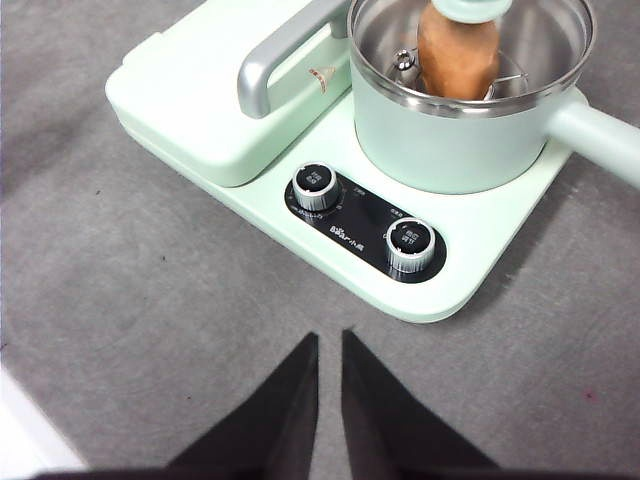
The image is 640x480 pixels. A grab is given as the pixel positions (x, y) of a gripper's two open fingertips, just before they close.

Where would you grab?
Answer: [[371, 242], [448, 254]]

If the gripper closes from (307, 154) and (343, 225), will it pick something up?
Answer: Yes

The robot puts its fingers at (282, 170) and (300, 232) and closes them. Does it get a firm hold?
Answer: No

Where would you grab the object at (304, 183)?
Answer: [[294, 159], [339, 227]]

